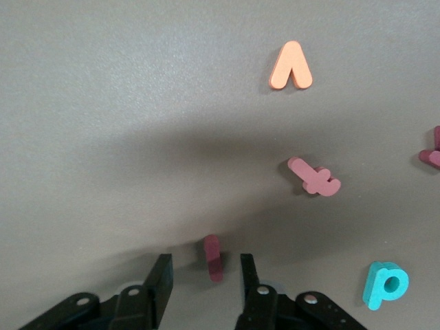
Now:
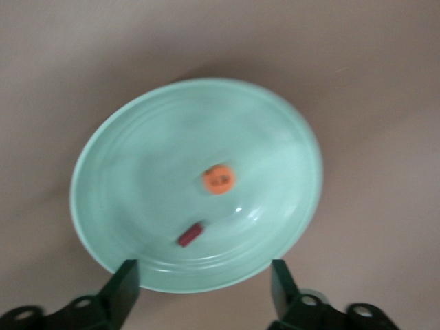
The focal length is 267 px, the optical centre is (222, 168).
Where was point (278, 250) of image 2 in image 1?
out of view
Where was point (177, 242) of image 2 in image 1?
out of view
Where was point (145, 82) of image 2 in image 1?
out of view
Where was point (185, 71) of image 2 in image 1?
out of view
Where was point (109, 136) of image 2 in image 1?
out of view
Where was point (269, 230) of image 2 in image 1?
out of view
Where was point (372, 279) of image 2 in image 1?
out of view
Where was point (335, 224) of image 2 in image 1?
out of view
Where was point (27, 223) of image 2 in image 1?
out of view
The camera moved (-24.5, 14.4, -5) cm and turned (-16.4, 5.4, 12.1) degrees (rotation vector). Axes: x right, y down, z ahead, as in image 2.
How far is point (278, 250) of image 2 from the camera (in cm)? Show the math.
Match in image 1: out of view, so can't triangulate
Estimated depth ≈ 25.5 cm
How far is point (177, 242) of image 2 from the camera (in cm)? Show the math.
Match in image 1: out of view, so can't triangulate
Estimated depth ≈ 24.5 cm
